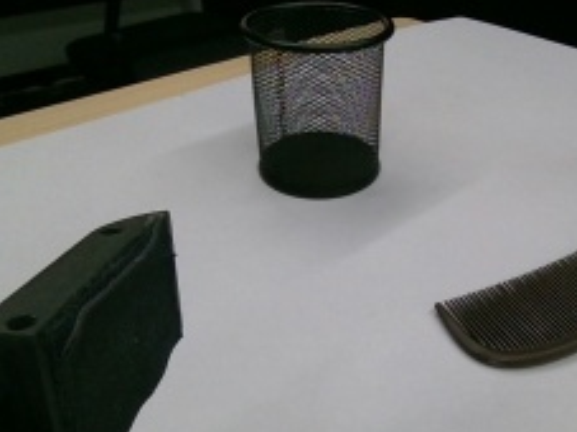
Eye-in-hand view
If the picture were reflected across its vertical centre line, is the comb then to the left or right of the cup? left
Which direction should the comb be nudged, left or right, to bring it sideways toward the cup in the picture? left
